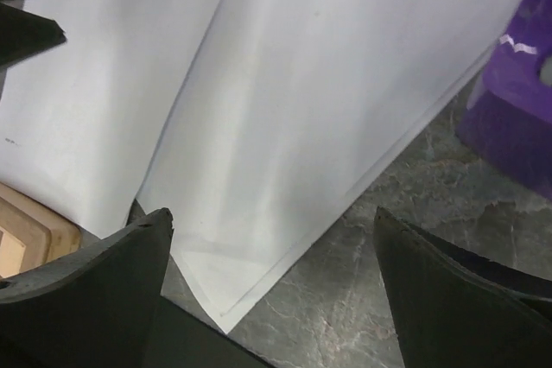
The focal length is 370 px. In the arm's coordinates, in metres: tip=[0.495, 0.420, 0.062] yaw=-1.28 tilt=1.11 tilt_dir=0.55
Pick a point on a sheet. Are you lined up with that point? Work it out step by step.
Sheet: pixel (344, 47)
Where the gripper would land if it went straight down: (314, 220)
Offset right in the picture ≈ 0.021 m
Offset up in the picture ≈ 0.087 m
Picture right, in the arm's axes = (cos(yaw), sin(yaw)) = (cos(-1.28), sin(-1.28)) = (0.287, -0.958)
Picture up, in the arm's axes = (-sin(yaw), cos(yaw)) = (0.958, 0.287)
Move = offset right × picture right + offset up × picture up = 0.021 × (0.287, -0.958) + 0.087 × (0.958, 0.287) = (0.089, 0.005) m
Goal = tip + move = (0.495, 0.420) + (0.089, 0.005) = (0.584, 0.425) m
Distance to move = √(0.089² + 0.005²) = 0.089 m
Lined up (within 0.02 m)? 0.089 ≥ 0.02, so no
